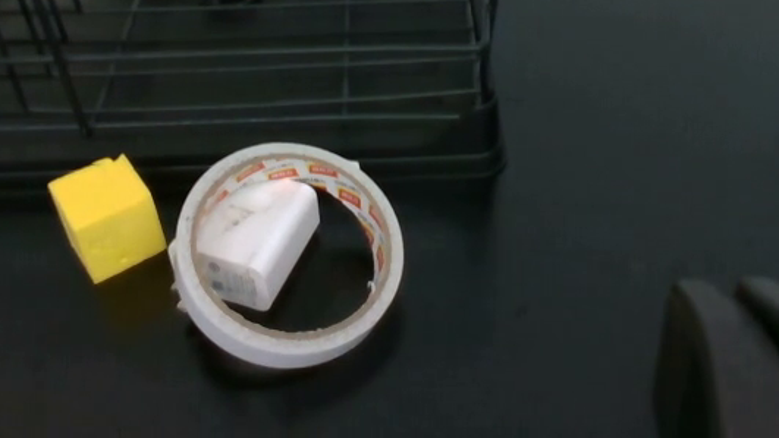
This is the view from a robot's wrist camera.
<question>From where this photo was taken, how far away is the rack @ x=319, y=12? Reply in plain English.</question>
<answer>The depth of the rack @ x=319, y=12 is 54 centimeters.</answer>
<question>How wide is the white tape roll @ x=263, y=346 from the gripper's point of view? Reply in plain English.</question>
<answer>To fit around the white tape roll @ x=263, y=346, the fingers should spread 9 centimeters.</answer>
